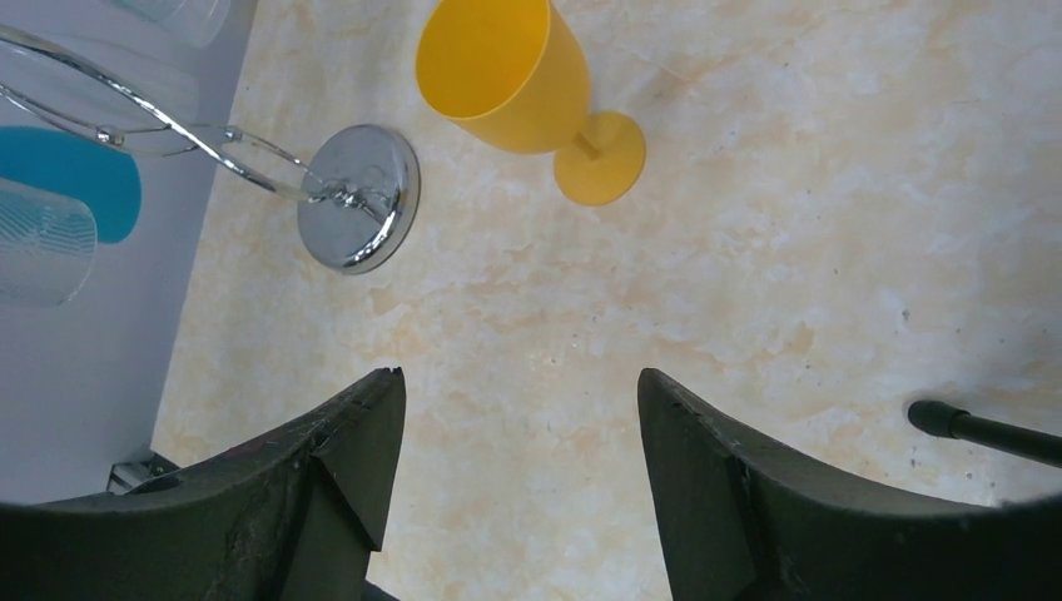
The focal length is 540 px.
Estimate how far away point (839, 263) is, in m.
0.330
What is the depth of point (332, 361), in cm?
52.4
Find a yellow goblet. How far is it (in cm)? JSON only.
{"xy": [502, 74], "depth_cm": 32.8}
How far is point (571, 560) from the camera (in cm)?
38.4
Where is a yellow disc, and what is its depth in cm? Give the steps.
Location: (595, 178)
Edges: (567, 197), (636, 123)
Size in pixels = √((636 - 567)² + (197 - 123)²) = 101 px
Real size ≈ 7.4 cm
Distance from the camera = focal length · real size / size in pixels = 540 · 7.4 / 101 = 39.6 cm
